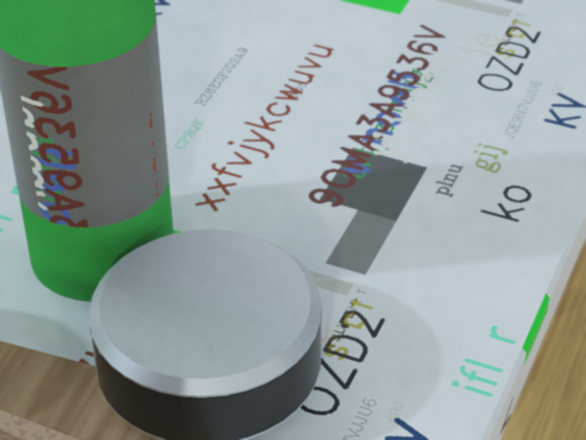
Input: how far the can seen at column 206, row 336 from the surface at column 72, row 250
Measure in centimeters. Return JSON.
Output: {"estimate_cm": 7.9}
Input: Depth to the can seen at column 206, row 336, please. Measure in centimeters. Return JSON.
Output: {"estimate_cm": 50.7}
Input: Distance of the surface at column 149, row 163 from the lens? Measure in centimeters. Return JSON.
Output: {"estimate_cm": 54.2}
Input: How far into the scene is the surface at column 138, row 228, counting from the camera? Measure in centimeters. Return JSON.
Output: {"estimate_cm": 55.6}
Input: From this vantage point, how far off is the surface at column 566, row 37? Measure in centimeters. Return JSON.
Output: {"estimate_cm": 71.1}
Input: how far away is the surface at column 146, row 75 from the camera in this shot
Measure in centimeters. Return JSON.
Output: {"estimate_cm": 51.9}
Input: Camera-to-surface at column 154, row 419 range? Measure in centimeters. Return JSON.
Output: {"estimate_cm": 50.5}
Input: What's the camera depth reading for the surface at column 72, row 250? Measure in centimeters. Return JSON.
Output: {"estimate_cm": 55.5}
